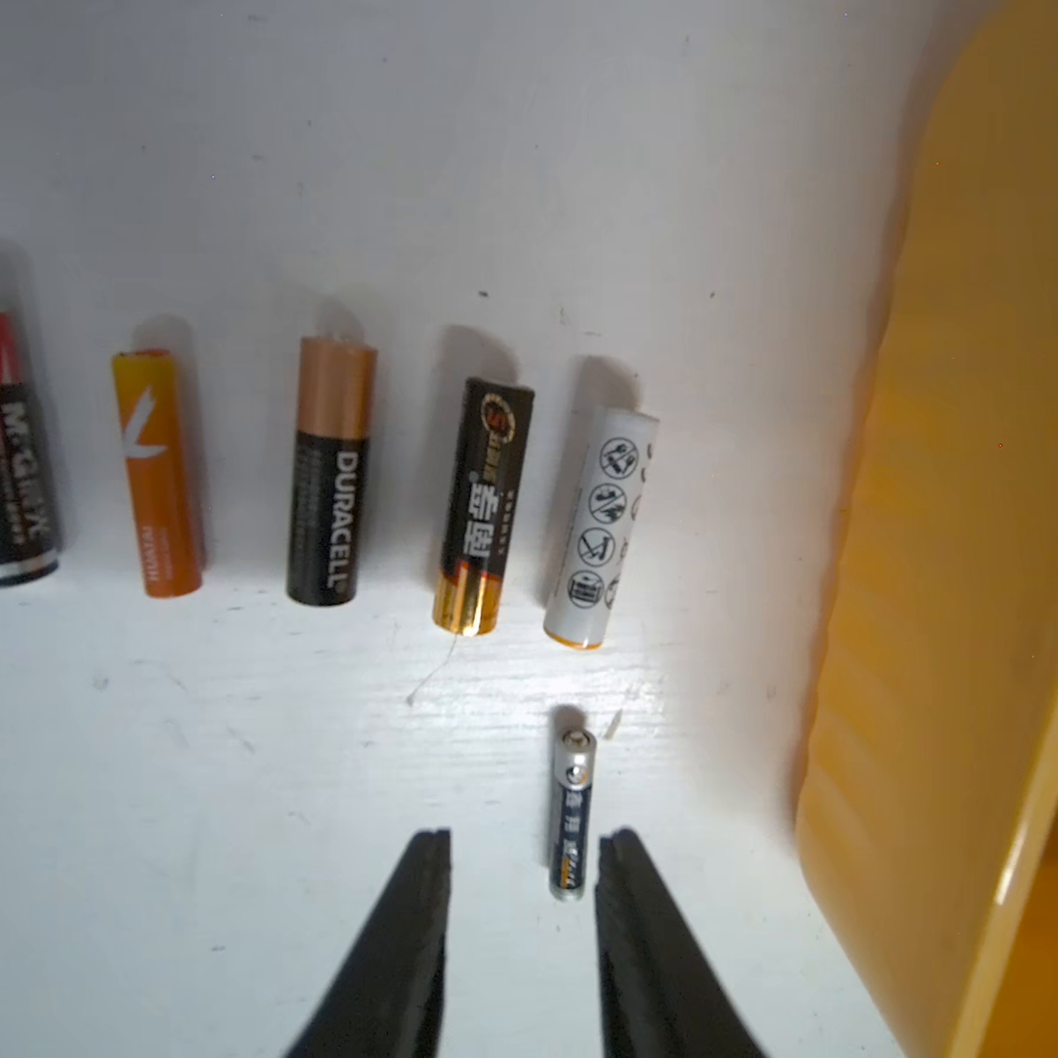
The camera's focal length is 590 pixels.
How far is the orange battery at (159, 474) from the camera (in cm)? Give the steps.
Actual size ≈ 4.3 cm
Endpoints: (142, 350), (176, 596)
Size in pixels = √((176 − 142)² + (596 − 350)²) = 248 px
Depth = focal length × actual size / size in pixels = 590 × 4.3 / 248 = 10.2 cm
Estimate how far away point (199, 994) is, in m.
0.150
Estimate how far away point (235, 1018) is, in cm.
15.4
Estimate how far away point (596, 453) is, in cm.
11.8
